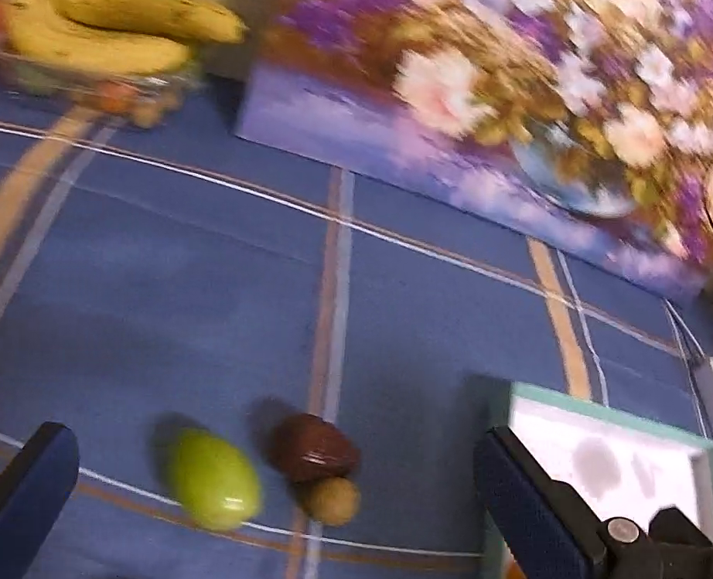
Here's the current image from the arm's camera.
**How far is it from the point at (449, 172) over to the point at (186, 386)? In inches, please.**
11.4 in.

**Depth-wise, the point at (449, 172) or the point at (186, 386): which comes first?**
The point at (186, 386).

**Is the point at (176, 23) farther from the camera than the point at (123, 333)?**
Yep.

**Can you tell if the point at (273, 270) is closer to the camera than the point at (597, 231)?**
Yep.

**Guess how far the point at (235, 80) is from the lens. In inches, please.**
17.0 in.

